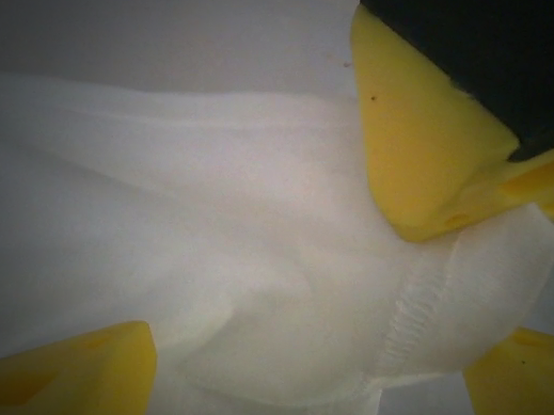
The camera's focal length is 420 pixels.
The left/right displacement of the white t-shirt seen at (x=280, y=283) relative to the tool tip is 9 mm left.
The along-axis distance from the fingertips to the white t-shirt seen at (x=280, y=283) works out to 44 mm.
